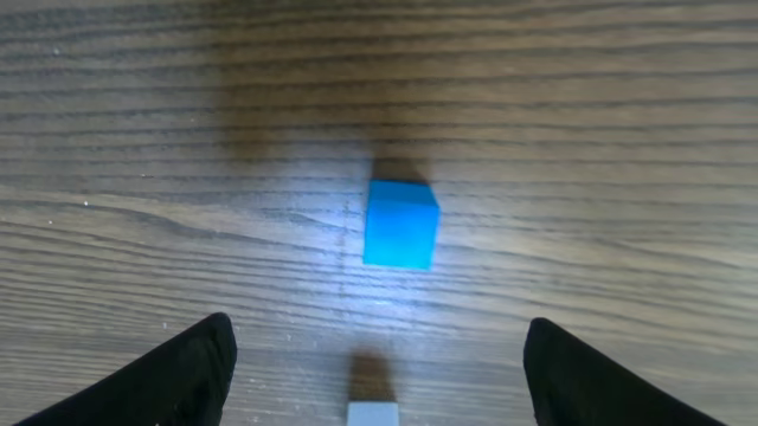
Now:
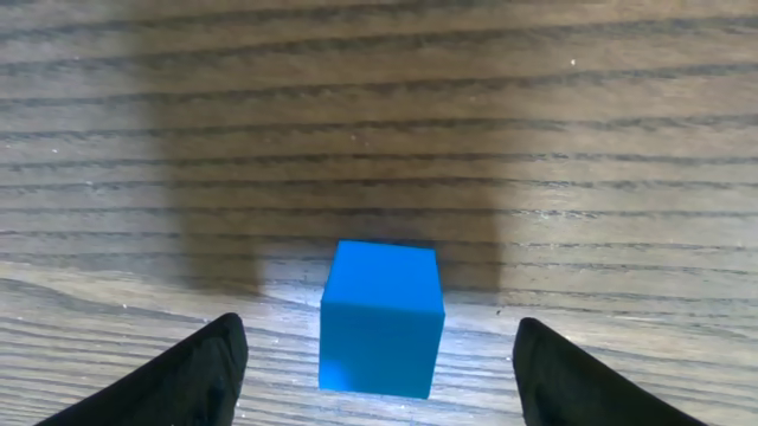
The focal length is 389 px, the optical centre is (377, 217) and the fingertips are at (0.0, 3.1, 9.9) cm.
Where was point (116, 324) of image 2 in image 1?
[209, 246]
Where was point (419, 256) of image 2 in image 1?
[421, 189]
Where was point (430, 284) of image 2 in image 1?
[430, 198]
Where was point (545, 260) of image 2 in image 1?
[502, 194]
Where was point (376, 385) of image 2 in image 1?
[400, 257]
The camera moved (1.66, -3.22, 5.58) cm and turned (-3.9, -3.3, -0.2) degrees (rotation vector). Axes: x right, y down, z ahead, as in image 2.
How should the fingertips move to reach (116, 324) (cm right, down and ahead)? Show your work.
Match in image 1: (209, 246)
Lens distortion: small
With the camera's turn undone = (209, 246) rotated by (3.9, 3.3, 0.2) degrees = (235, 219)
Parallax in x = 235 − 116 = 119 px
Pixels from centre = 235 − 377 = -142 px
Depth = (focal length × move right − pixels from centre × move ahead) ÷ parallax = (389 × 1.66 − (-142) × 5.58) ÷ 119 = (645.74 − (-792.36)) ÷ 119 = 1438.1 ÷ 119 = 12.1 cm
Right of the camera = (x − centre x) × depth ÷ focal length = (116 − 377) × 12.1 ÷ 389 = -8.1 cm
Down from the camera = (y − centre y) × depth ÷ focal length = (324 − 217) × 12.1 ÷ 389 = 3.3 cm
Offset = (right, down, depth) − fingertips = (-8.1, 3.3, 12.1) − (0.0, 3.1, 9.9) = (-8.1, 0.2, 2.2) cm
Would the fingertips close on that exact spot? no
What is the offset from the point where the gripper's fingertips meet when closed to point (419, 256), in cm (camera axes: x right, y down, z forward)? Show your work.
Match in image 1: (421, 189)
Lens distortion: small
With the camera's turn undone = (421, 189) rotated by (3.9, 3.3, 0.2) degrees = (444, 162)
Parallax in y = 162 − 256 = -94 px
Pixels from centre = 162 − 217 = -55 px
Depth = (focal length × move down − pixels from centre × move ahead) ÷ parallax = (389 × (-3.22) − (-55) × 5.58) ÷ (-94) = (-1252.58 − (-306.9)) ÷ (-94) = -945.68 ÷ (-94) = 10.1 cm
Right of the camera = (x − centre x) × depth ÷ focal length = (419 − 377) × 10.1 ÷ 389 = 1.1 cm
Down from the camera = (y − centre y) × depth ÷ focal length = (256 − 217) × 10.1 ÷ 389 = 1.0 cm
Offset = (right, down, depth) − fingertips = (1.1, 1.0, 10.1) − (0.0, 3.1, 9.9) = (1.1, -2.1, 0.2) cm
Would the fingertips close on that exact spot? maybe
